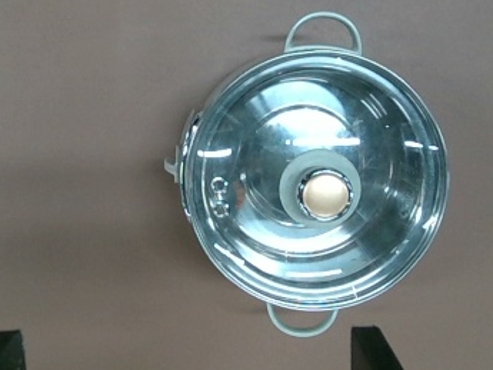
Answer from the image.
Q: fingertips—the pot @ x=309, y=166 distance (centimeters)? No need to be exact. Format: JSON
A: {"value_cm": 32}
